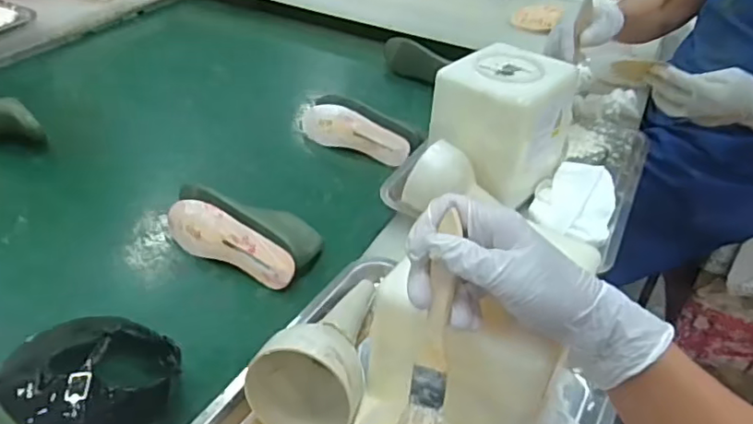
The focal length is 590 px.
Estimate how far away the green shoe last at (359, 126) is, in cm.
95.5
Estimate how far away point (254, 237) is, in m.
0.71
